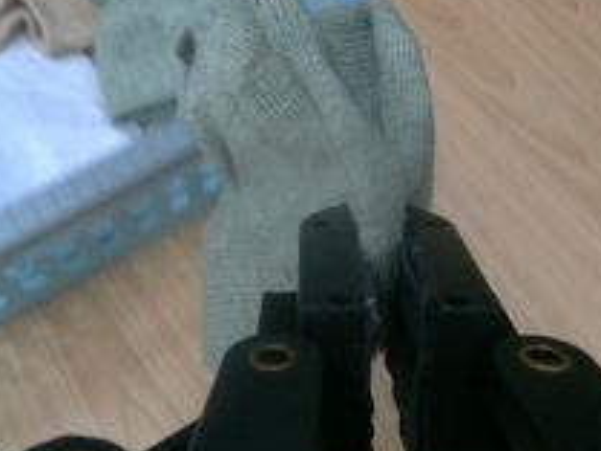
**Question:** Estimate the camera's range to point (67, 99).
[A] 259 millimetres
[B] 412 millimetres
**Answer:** A

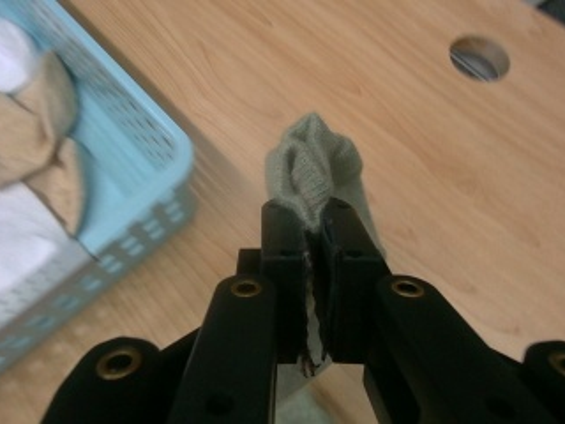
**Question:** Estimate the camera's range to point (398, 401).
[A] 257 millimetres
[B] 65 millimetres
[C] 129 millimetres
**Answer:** B

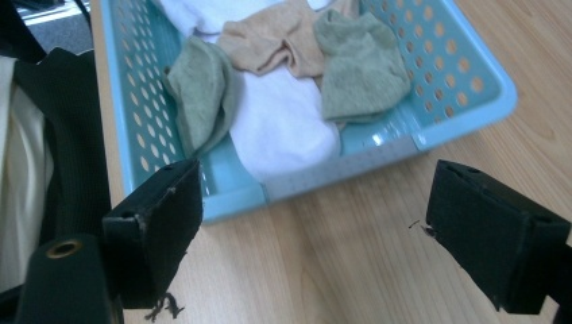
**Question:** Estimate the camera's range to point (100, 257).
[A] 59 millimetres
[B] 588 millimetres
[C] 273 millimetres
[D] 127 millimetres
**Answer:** A

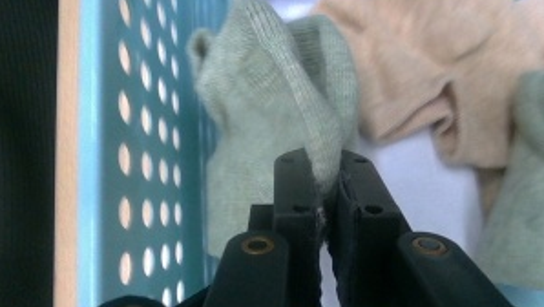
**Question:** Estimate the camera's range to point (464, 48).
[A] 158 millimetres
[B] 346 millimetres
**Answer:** A

